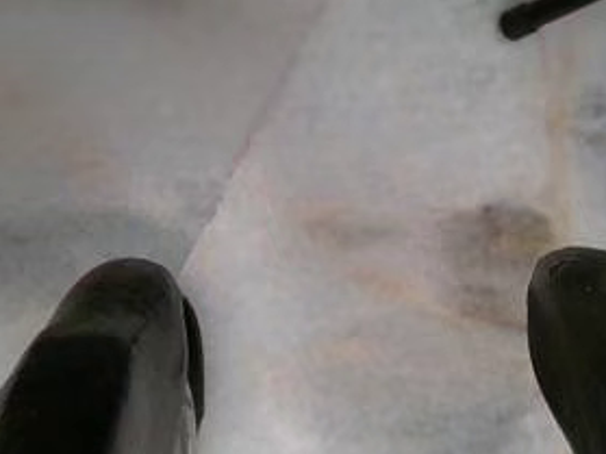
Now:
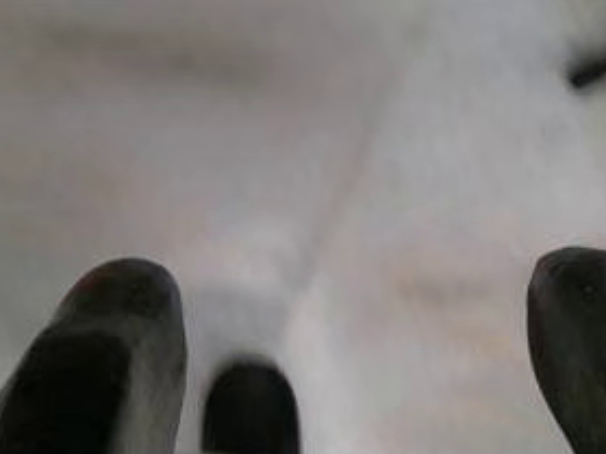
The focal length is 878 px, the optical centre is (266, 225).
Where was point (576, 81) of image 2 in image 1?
[508, 28]
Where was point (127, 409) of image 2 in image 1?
on the gripper
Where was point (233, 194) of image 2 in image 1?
[143, 118]
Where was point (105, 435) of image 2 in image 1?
on the gripper
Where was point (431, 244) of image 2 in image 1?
[343, 184]
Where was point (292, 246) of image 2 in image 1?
[200, 176]
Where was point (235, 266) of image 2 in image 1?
[140, 191]
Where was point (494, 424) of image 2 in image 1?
[392, 371]
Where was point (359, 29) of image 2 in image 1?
out of view
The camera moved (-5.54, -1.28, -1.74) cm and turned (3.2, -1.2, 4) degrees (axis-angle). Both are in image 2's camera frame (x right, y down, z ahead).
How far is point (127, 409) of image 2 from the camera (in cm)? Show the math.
Match in image 1: it moves with the camera, so can't triangulate
Depth by eye ≈ 6.7 cm
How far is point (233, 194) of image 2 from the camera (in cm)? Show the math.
Match in image 1: (143, 118)
Lens distortion: small
Without the rotation = (143, 118) rotated by (-3.2, 1.2, -4) degrees = (157, 176)
Parallax in x = 157 - 233 = -76 px
Pixels from centre = 157 - 266 = -109 px
Depth = (focal length · move right - pixels from centre · move ahead) / parallax = (878 · (-5.54) - (-109) · (-1.74)) / (-76) = (-4864.12 - 189.66) / (-76) = -5053.78 / (-76) = 66.5 cm
